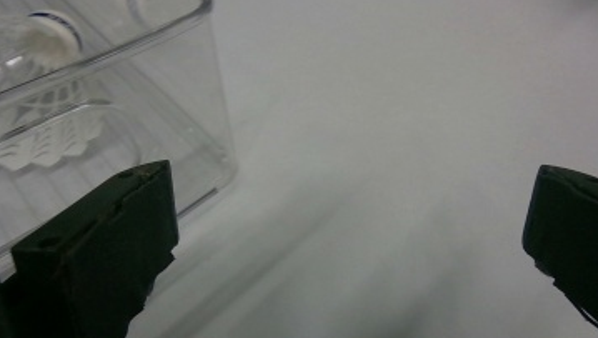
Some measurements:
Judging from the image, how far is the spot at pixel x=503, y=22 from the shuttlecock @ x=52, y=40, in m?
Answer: About 0.283 m
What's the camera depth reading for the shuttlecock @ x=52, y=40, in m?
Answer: About 0.212 m
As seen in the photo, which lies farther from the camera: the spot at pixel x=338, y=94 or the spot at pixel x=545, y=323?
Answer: The spot at pixel x=338, y=94
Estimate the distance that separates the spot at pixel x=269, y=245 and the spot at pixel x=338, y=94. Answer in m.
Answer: About 0.091 m
